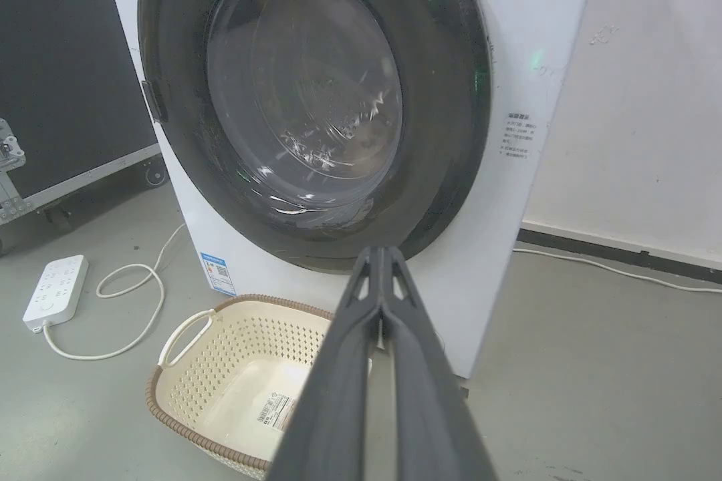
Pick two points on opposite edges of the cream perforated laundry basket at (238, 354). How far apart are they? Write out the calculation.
Actual size ≈ 25.0 cm
Edges: (199, 447), (263, 296)
Apparent size = √((263 - 199)² + (447 - 296)²) = 164 px
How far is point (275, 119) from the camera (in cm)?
50.1
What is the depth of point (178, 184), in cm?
61.8
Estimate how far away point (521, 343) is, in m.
0.701
